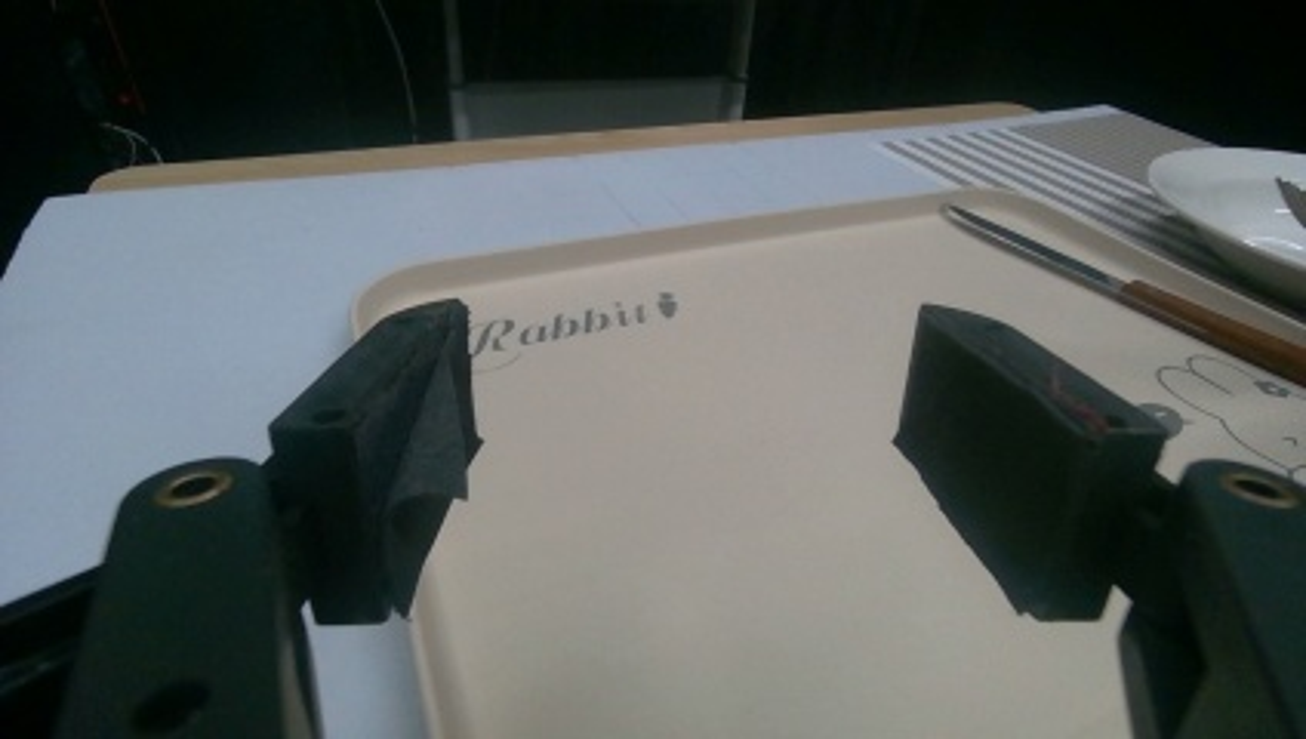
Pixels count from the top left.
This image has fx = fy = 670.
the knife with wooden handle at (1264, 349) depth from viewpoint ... 28.3 centimetres
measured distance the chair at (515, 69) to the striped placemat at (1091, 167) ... 141.1 centimetres
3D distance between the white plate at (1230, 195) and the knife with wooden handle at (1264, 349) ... 17.9 centimetres
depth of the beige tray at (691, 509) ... 20.4 centimetres
